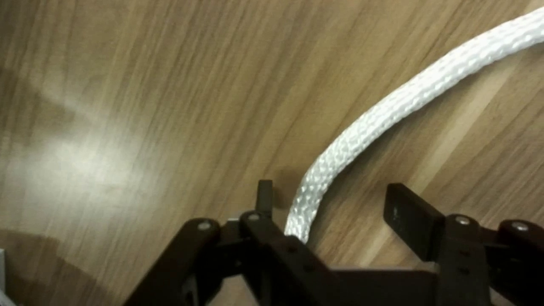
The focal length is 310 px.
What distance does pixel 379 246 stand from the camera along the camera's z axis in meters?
0.174

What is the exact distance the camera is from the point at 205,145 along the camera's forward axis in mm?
173

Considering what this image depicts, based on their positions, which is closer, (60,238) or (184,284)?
(184,284)

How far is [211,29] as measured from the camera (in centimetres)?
15.8

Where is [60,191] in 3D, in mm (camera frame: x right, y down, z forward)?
(-131, 22, 192)

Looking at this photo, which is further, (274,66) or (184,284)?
(274,66)

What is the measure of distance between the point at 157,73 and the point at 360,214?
0.134 m

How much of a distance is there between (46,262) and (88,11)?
6.35 inches

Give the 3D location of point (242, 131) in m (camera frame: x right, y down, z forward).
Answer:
(-0.017, -0.012, 0.169)

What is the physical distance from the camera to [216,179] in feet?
0.581

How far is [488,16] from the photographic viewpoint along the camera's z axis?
0.142m

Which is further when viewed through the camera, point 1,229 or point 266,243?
point 1,229

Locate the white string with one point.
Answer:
[361,131]

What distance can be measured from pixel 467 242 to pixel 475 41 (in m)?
0.091

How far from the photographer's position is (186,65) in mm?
164

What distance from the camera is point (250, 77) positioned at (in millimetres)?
162

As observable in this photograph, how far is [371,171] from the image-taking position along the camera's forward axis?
165 millimetres
